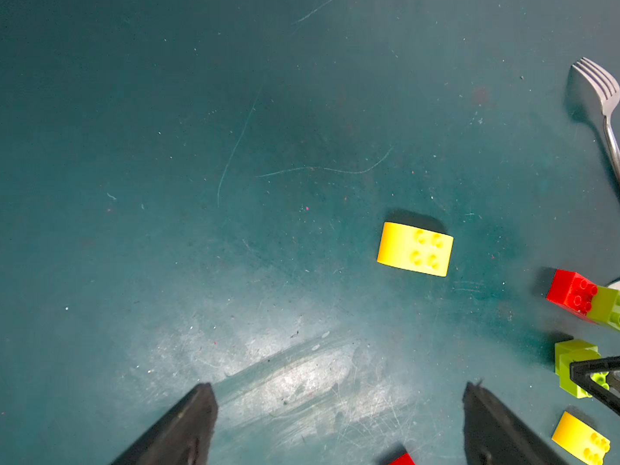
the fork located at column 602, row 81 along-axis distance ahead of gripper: 25.3 cm
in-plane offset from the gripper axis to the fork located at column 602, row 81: 25.3 cm to the right; 8.7 cm up
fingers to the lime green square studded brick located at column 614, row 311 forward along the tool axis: 14.9 cm
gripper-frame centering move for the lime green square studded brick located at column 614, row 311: 25.1 cm to the right; 8.9 cm down
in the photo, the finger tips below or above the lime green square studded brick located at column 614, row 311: below
